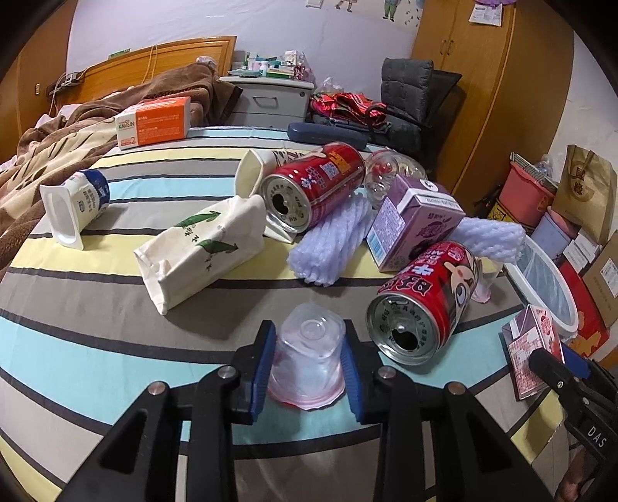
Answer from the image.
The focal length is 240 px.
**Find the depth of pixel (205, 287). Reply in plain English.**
About 14.2 cm from the camera.

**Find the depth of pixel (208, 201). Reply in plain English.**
About 20.6 cm from the camera.

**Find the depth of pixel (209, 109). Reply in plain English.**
About 74.7 cm from the camera.

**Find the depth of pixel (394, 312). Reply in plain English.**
About 11.8 cm from the camera.

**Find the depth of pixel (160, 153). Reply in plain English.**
About 27.3 cm from the camera.

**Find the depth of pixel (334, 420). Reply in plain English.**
About 10.1 cm from the camera.

